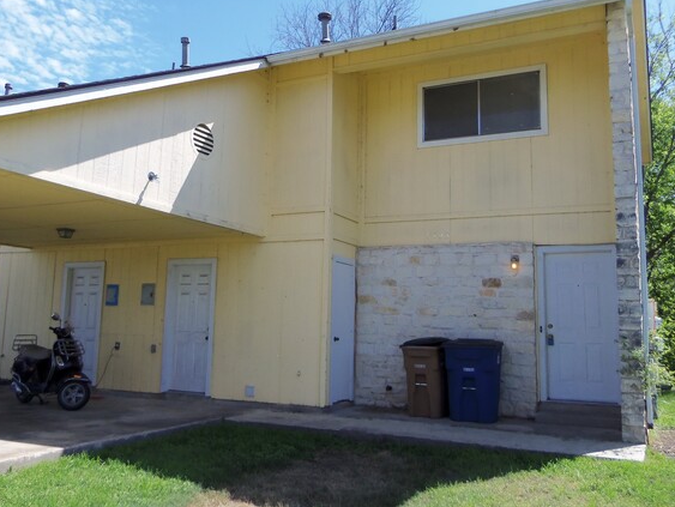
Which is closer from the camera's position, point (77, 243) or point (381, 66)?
point (381, 66)

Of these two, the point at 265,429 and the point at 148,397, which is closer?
the point at 265,429

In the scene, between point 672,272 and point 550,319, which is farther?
point 672,272

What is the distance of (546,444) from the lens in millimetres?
6305

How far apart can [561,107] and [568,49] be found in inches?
32.9

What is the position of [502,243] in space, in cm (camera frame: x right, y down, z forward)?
(229, -13, 835)

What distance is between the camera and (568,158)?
26.8 ft

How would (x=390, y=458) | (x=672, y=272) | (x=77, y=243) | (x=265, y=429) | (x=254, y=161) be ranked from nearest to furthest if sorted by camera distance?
(x=390, y=458) < (x=265, y=429) < (x=254, y=161) < (x=77, y=243) < (x=672, y=272)

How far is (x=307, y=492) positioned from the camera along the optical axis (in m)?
4.91

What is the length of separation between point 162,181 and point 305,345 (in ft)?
9.83

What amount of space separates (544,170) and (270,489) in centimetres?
566

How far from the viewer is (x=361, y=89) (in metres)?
9.67

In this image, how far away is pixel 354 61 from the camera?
8749mm

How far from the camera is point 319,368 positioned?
8.26 meters

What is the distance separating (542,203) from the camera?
27.0ft

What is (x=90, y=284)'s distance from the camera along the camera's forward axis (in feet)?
35.1

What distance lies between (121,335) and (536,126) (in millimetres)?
7288

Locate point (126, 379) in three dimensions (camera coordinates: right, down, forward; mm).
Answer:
(-3437, 2050, 9882)

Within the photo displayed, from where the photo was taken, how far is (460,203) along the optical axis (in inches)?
343

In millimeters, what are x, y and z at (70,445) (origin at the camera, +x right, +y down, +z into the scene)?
(-2541, 1823, 5779)

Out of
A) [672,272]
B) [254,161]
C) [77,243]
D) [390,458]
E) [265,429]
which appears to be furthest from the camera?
[672,272]

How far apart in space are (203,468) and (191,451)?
579 millimetres

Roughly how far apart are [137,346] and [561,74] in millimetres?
7696
